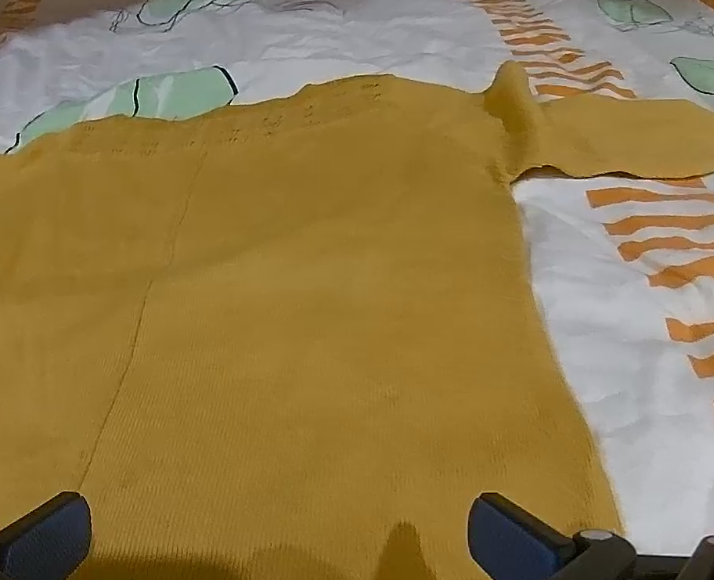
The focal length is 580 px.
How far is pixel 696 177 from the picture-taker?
338mm

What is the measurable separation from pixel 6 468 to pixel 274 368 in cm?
11.3

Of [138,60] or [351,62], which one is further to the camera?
[138,60]

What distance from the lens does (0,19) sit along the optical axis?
0.869 meters

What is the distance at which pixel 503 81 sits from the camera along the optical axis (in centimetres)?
40.1

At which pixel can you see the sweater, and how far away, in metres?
(278, 322), 0.240 metres

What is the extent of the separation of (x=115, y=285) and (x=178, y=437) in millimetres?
109

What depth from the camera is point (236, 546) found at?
0.162 meters

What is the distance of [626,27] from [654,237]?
1.487 feet

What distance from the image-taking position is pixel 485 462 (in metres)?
0.184

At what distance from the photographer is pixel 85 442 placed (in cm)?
19.5

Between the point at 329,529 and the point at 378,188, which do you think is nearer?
the point at 329,529

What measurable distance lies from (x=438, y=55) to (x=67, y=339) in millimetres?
406

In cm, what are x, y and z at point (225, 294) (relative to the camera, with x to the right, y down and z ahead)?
(-5.8, 0.2, 25.4)

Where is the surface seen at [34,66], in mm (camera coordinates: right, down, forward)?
(-405, -308, 640)

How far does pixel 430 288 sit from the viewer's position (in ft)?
0.830

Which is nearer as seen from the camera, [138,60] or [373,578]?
[373,578]

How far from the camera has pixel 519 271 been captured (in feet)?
0.858
